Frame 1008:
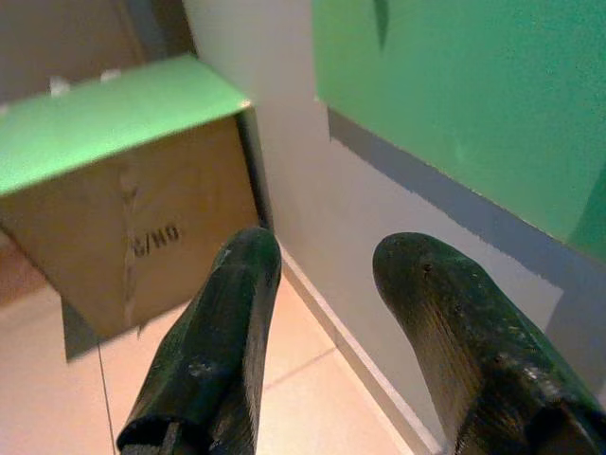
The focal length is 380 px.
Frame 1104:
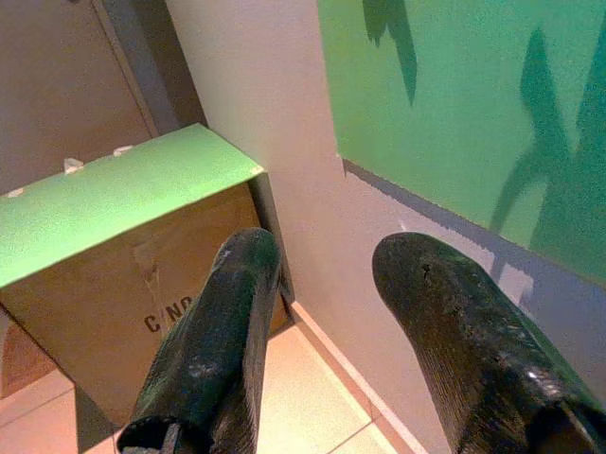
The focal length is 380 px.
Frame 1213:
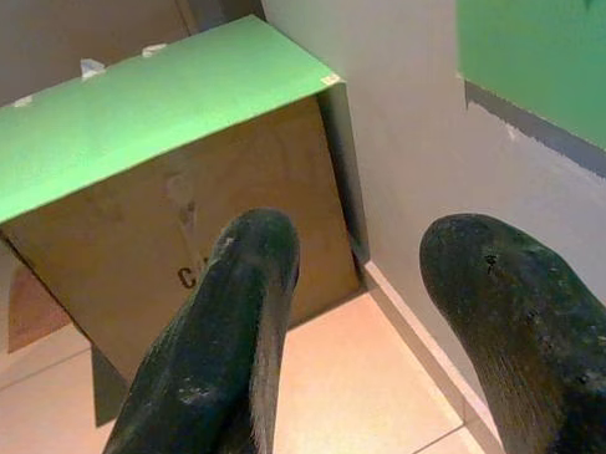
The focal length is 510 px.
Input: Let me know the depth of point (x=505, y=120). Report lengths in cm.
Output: Depth: 38.1 cm.
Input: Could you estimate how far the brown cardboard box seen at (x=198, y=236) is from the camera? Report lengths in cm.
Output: Somewhere near 83.6 cm.
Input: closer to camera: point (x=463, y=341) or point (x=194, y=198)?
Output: It looks like point (x=463, y=341) is nearer.
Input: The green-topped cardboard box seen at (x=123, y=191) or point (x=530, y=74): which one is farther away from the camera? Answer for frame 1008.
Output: The green-topped cardboard box seen at (x=123, y=191), I'd say.
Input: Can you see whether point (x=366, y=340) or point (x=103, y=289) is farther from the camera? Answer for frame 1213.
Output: Point (x=366, y=340) is further away.
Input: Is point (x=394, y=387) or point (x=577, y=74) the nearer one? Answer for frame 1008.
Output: Going with point (x=577, y=74).
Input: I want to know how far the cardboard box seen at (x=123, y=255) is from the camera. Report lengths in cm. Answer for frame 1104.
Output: 73.5 cm, roughly.
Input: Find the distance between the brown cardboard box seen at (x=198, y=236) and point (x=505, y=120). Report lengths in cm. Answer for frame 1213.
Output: It's about 57.0 cm.
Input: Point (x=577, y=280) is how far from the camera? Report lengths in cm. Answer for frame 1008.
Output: Close to 25.9 cm.
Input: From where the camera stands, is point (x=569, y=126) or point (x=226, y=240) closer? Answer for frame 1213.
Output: The closer one is point (x=226, y=240).
